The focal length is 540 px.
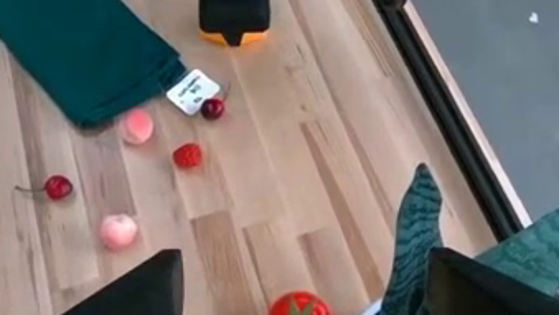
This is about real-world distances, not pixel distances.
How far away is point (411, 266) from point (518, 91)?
1.65 metres

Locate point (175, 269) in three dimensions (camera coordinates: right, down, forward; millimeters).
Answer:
(-19, 21, 97)

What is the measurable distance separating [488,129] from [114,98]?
1.43 m

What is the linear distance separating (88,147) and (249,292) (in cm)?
21.1

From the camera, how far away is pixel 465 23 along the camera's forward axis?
189.9 centimetres

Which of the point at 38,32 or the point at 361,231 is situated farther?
the point at 38,32

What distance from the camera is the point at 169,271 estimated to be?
93mm

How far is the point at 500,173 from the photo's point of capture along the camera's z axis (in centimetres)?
54.5

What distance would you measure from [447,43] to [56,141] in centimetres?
159.0

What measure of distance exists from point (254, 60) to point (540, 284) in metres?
0.37

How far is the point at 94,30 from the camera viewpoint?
0.57 m

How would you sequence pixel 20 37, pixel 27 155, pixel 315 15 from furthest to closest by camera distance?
pixel 315 15 > pixel 20 37 > pixel 27 155

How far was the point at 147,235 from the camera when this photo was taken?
483 mm

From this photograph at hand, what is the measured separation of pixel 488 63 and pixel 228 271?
1600 millimetres

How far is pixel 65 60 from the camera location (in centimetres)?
54.3

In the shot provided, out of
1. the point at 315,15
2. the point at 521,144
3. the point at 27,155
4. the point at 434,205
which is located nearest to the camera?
the point at 434,205

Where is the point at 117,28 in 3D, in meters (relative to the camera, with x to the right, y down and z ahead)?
(-0.173, -0.137, 0.568)

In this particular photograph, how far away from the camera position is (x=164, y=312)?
0.290ft

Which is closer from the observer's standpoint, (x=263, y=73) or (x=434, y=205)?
(x=434, y=205)

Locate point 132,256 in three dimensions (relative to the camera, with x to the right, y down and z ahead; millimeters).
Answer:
(-132, 89, 472)

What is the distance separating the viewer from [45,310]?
441mm

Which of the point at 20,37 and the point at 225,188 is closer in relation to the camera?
the point at 225,188

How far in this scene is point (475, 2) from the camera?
195.4cm
